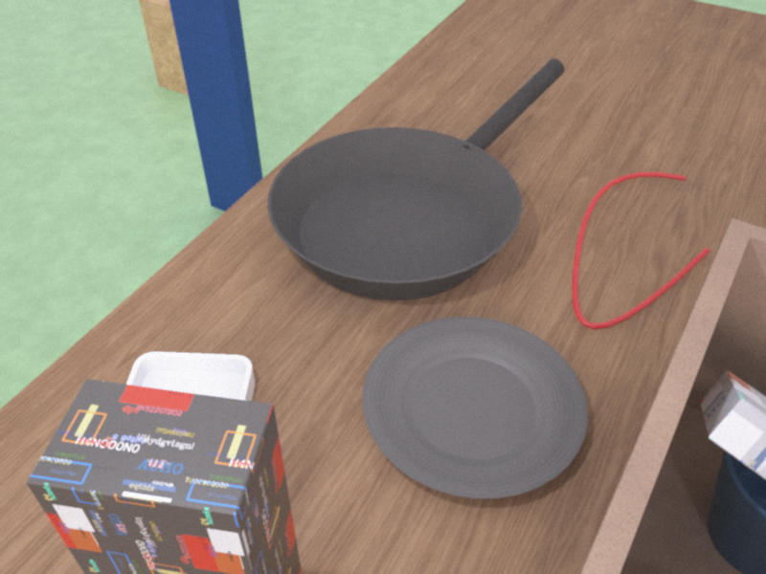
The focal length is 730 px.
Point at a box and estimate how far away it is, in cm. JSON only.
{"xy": [168, 484], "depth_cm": 31.8}
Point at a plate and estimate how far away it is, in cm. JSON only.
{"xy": [475, 408], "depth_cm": 56.5}
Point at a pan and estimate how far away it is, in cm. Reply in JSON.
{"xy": [402, 204], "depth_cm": 74.8}
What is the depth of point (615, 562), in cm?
30.5
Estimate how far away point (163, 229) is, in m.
2.120
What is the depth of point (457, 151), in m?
0.762
